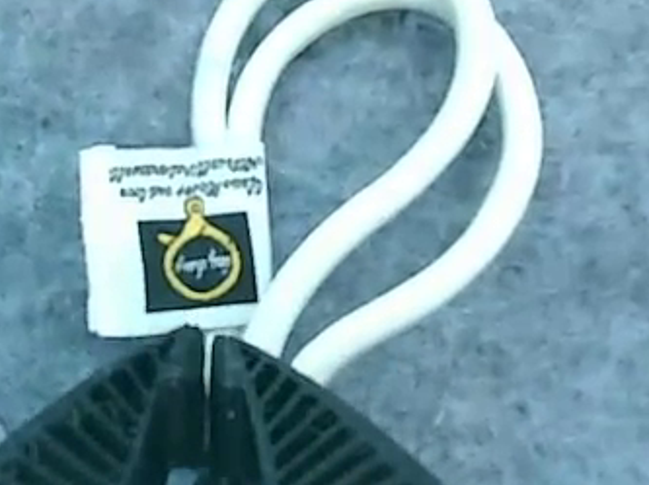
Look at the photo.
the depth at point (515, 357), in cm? 13.6 centimeters.
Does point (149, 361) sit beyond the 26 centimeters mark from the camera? No.
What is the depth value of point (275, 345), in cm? 13.3 centimeters.
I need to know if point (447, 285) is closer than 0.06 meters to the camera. No.
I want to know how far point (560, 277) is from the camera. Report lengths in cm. 13.7 centimeters.
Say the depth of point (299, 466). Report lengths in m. 0.100 meters.
